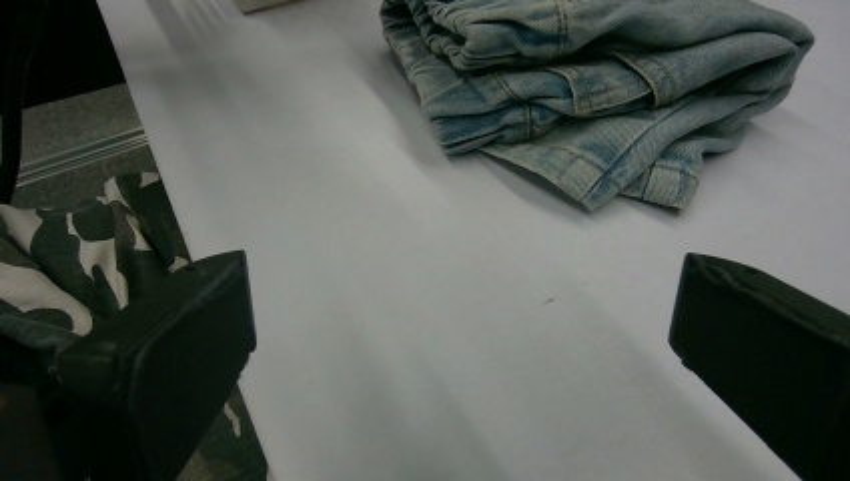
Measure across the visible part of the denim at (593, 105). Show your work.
Actual size ≈ 18.3 cm
Opposite edges: (421, 105), (774, 105)
Size in pixels = 774 − 421 = 353 px
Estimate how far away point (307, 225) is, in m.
0.204
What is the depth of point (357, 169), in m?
0.227
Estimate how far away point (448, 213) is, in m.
0.207
